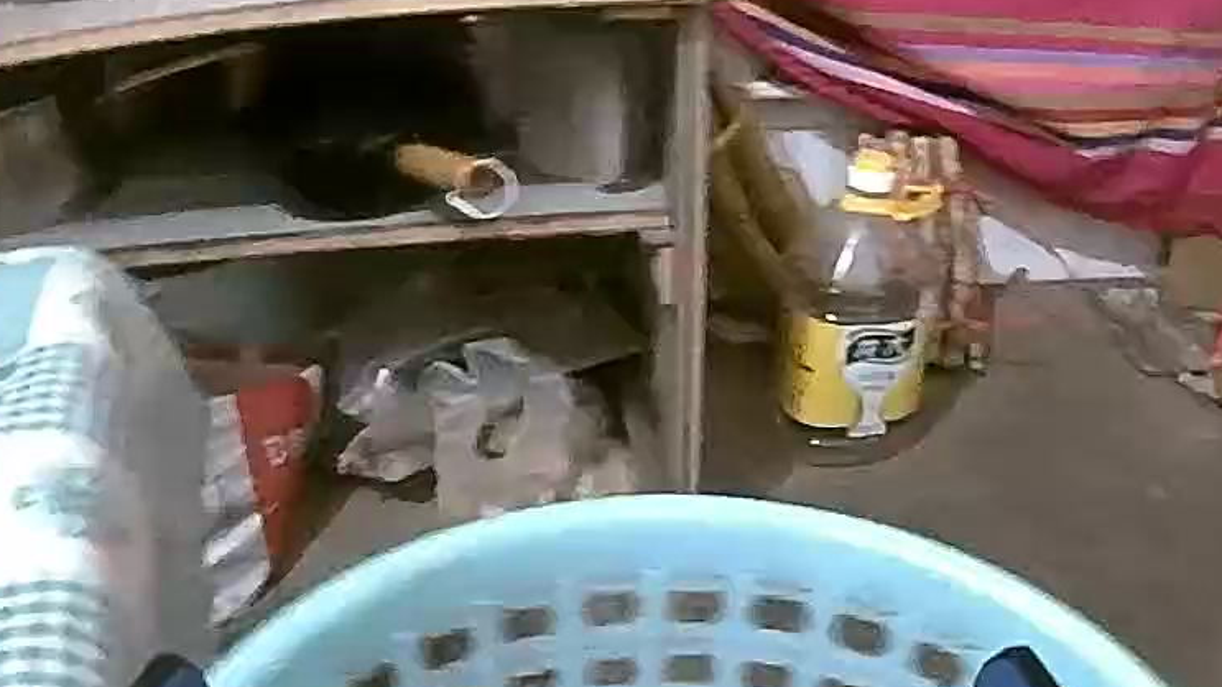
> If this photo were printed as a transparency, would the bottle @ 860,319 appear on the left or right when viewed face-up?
right
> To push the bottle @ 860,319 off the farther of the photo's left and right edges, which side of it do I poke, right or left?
right
